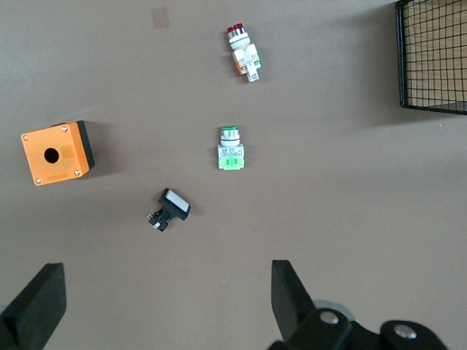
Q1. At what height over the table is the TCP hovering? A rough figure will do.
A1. 38 centimetres.

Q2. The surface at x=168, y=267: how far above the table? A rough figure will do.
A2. 0 centimetres.

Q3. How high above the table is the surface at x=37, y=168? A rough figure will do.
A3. 6 centimetres.

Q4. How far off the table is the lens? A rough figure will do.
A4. 54 centimetres.

